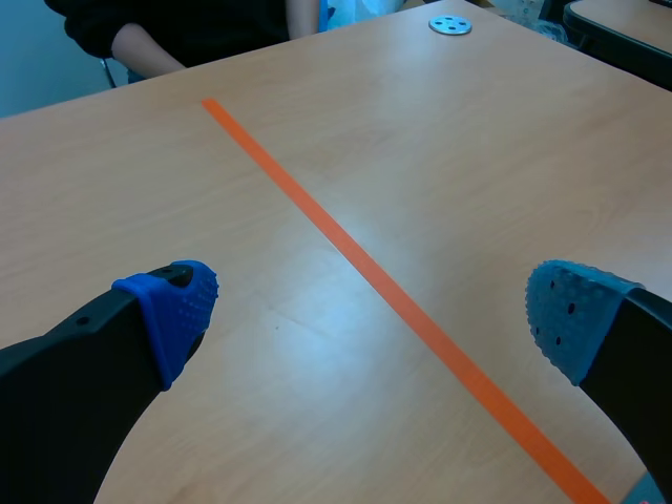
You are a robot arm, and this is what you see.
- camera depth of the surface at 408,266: 38.2 centimeters
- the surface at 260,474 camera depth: 27.0 centimeters
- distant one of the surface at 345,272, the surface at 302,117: The surface at 302,117
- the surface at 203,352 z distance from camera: 32.2 centimeters
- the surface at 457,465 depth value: 27.7 centimeters
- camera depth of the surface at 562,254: 39.9 centimeters
